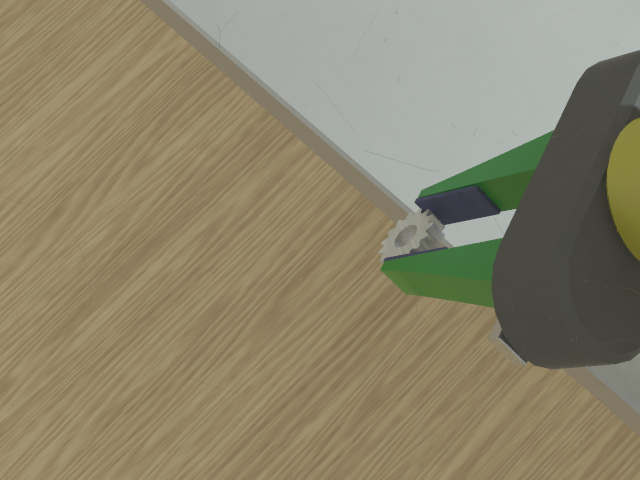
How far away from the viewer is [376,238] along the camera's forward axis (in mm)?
1485

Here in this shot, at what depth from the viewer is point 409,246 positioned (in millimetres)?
589

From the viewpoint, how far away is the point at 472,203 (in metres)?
0.58

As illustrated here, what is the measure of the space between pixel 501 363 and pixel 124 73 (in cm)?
50.5

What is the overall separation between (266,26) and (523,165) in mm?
224

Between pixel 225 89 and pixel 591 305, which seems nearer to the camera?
pixel 591 305

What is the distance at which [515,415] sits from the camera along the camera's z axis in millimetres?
1419

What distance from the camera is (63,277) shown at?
1474mm

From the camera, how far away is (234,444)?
4.632ft

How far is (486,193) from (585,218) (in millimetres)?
102

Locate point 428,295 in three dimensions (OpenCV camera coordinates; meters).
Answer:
(0.043, 0.022, 0.576)

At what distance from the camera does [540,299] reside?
1.559 feet

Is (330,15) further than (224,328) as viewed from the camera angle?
No

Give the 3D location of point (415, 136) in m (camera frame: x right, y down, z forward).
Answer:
(0.047, -0.051, 0.716)

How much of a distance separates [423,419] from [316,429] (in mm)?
105

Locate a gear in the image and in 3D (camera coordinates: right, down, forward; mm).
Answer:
[413, 235], at (39, -2, 604)

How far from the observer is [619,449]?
4.613ft

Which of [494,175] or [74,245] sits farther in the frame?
[74,245]
